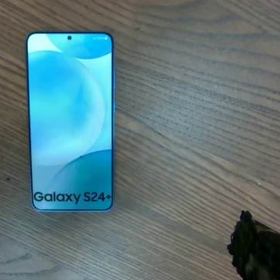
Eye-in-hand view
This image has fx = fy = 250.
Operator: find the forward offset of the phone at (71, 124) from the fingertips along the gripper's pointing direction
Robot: 13.5 cm
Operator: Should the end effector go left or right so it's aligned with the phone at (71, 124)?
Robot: left
